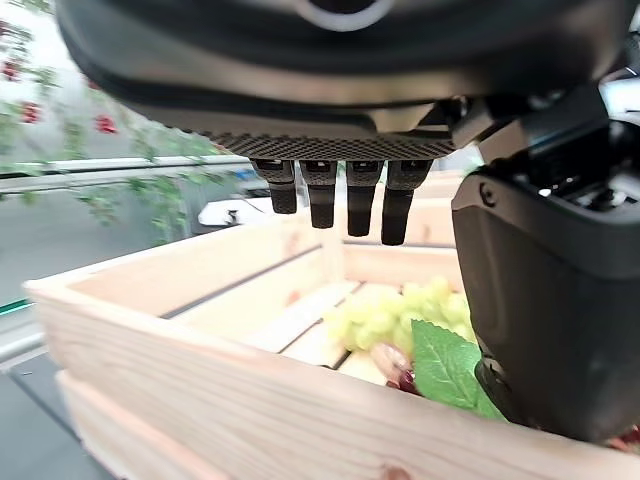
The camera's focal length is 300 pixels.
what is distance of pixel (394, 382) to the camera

approx. 174 millimetres

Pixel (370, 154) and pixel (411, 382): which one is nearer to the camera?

pixel (370, 154)

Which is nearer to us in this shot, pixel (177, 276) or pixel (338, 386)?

pixel (338, 386)

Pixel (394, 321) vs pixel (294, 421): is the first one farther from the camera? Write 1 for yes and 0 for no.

1

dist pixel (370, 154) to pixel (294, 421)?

approx. 80 millimetres

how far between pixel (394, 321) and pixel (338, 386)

approx. 231 millimetres

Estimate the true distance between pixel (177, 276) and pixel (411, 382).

approx. 238 millimetres

